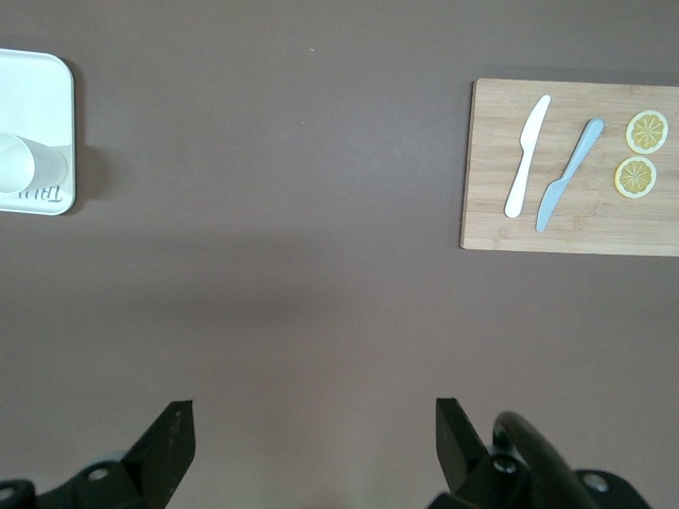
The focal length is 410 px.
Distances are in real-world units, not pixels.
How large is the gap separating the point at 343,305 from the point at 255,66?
36.9cm

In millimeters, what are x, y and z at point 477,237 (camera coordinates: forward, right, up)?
(603, 200, 28)

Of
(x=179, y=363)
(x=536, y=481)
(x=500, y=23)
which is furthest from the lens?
(x=179, y=363)

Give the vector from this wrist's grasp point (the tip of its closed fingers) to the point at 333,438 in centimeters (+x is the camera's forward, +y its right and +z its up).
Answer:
(50.2, -0.3, -23.7)

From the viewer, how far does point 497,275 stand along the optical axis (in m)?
0.625

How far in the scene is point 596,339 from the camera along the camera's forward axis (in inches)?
25.33

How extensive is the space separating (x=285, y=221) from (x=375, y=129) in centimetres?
18.5

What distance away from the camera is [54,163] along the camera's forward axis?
1.818 ft

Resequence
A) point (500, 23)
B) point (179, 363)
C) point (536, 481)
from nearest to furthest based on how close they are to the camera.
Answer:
point (536, 481) → point (500, 23) → point (179, 363)

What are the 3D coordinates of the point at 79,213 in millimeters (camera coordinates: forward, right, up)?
(602, -389, 63)

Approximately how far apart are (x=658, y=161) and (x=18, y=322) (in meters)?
0.992

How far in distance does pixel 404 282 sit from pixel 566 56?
1.293 ft

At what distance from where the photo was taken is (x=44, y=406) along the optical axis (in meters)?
0.651

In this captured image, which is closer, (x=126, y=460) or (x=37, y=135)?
(x=126, y=460)

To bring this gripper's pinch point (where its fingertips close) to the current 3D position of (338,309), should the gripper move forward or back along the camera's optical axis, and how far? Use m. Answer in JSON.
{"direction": "forward", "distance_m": 0.467}

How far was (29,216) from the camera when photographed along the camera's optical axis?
1.973 ft

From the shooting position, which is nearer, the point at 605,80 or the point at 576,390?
the point at 605,80

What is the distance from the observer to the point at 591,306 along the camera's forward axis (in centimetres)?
63.4

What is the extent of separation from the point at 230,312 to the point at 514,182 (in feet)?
1.517

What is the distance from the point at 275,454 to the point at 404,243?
0.403 meters

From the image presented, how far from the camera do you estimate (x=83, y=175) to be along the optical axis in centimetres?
59.3

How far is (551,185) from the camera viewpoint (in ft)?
1.943

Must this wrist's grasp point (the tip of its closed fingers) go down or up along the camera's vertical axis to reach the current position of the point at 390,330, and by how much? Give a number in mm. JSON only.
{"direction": "down", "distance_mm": 55}

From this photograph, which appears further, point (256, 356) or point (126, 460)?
point (256, 356)

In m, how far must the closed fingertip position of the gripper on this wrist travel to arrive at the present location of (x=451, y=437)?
0.059

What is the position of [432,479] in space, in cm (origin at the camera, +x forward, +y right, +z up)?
(68.1, 15.1, -37.4)

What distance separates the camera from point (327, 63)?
1.879 ft
